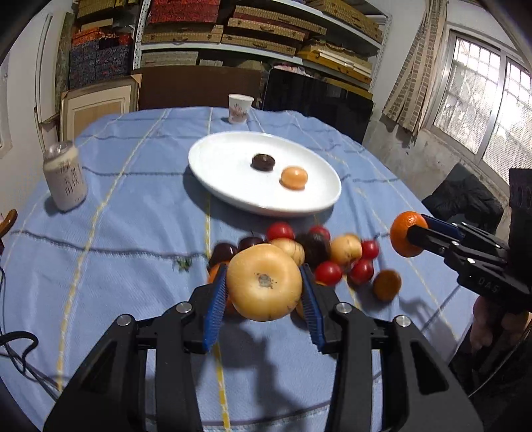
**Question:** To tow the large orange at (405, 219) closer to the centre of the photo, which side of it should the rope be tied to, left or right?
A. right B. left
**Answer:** B. left

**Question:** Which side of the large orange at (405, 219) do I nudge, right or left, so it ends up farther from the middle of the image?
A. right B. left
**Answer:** B. left

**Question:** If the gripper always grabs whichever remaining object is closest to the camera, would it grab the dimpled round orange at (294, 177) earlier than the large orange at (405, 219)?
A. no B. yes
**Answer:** A. no

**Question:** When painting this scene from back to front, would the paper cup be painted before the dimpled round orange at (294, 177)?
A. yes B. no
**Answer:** A. yes

